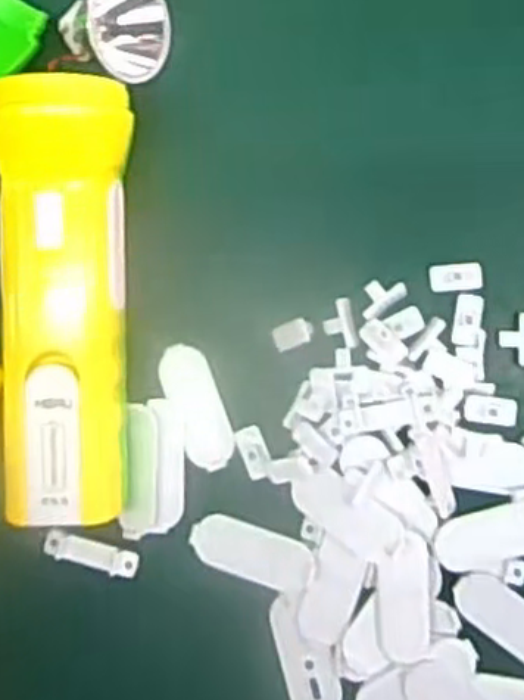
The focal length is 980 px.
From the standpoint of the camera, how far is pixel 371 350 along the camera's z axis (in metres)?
0.38

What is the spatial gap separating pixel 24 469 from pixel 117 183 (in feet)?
0.36

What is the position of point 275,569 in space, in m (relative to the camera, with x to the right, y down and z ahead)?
(0.006, 0.083, 0.389)

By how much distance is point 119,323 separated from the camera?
0.37m

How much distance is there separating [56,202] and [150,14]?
92 mm

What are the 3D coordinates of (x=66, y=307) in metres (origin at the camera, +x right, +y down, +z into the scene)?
(-0.070, -0.016, 0.364)

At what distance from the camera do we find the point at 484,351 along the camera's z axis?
0.38m

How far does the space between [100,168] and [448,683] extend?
0.23m

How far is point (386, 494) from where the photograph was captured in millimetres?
381

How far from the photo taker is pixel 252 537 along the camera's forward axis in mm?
391

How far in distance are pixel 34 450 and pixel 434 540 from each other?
0.15m

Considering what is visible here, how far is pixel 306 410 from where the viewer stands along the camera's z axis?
0.38 m

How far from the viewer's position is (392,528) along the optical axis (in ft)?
1.25

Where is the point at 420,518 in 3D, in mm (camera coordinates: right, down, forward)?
(61, 64, 381)

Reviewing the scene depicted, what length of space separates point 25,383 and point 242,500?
9.4 cm

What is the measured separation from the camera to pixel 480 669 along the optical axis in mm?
382

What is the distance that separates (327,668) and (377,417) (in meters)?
0.10

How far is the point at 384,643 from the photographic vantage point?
382 mm
